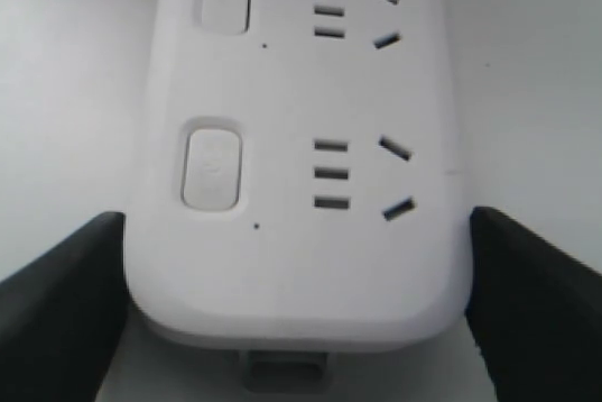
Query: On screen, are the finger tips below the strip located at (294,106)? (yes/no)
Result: Yes.
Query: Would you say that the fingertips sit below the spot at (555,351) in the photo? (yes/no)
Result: No.
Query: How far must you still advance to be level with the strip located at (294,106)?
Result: The strip located at (294,106) is 0.2 in ahead.
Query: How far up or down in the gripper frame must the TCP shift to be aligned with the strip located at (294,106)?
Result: Go 1.4 in up.
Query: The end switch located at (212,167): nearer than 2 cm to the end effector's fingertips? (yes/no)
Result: no
